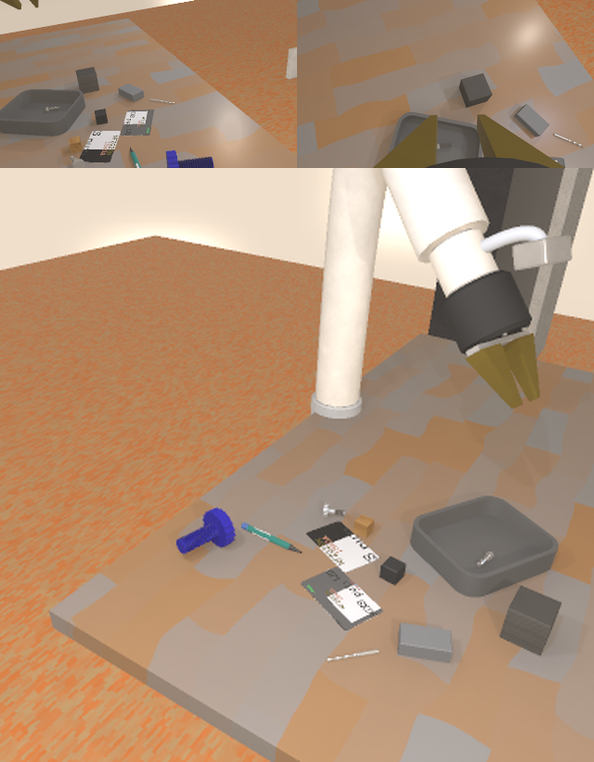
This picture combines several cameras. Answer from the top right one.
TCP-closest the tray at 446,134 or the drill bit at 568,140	the tray
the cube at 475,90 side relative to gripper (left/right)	right
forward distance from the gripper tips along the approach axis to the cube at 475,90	19.0 cm
